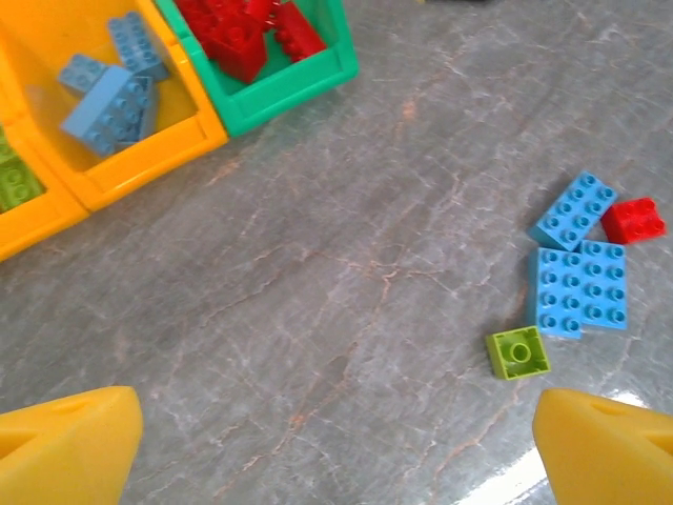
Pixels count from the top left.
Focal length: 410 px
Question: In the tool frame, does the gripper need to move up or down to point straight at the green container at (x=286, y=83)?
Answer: up

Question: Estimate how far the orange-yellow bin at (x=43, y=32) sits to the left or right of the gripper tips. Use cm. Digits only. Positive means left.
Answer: 25.0

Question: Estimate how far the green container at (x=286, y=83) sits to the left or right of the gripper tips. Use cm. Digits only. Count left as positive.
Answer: 4.1

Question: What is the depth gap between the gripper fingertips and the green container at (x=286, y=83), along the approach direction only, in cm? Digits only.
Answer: 28.0

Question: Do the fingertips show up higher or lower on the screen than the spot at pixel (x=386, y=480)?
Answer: higher

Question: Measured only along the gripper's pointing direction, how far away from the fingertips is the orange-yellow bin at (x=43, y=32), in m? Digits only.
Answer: 0.321

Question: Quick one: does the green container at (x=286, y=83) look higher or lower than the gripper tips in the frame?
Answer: higher

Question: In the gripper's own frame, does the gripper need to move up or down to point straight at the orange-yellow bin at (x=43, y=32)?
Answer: up

